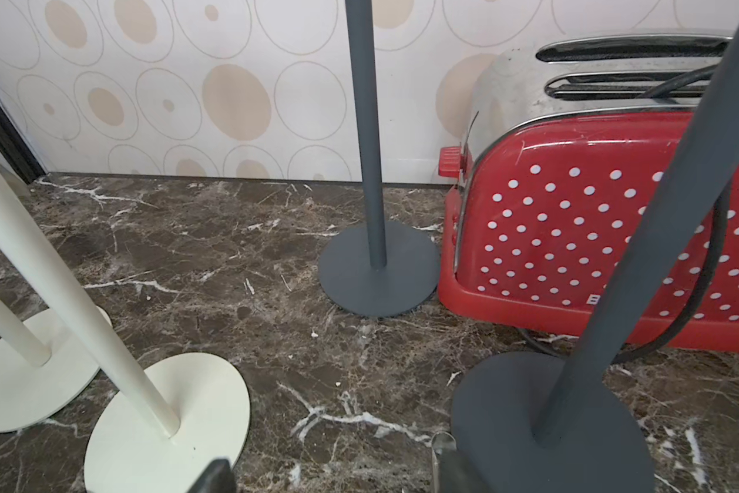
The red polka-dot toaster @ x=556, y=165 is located 10 inches from the end effector's fingertips.
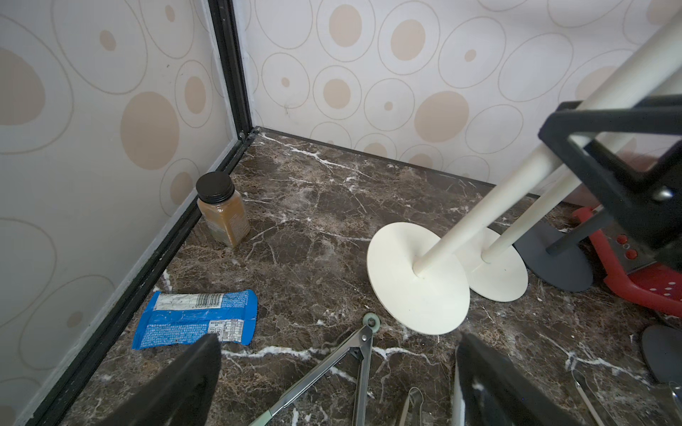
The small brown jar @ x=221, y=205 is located 10 inches from the end effector's fingertips.
